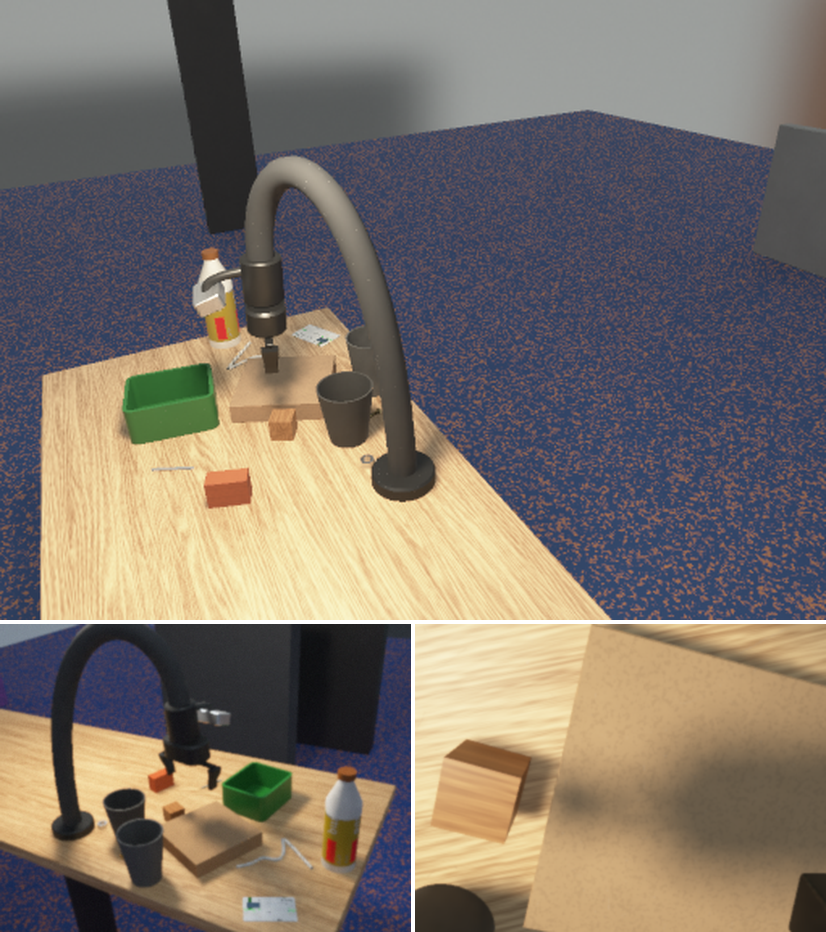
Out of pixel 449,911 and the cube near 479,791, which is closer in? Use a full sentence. Of pixel 449,911 and the cube near 479,791, the lower depth value goes to the cube near 479,791.
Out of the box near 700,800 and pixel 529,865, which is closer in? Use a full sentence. Of the box near 700,800 and pixel 529,865, the lower depth value goes to the box near 700,800.
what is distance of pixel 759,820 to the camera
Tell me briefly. The depth of pixel 759,820 is 202mm.
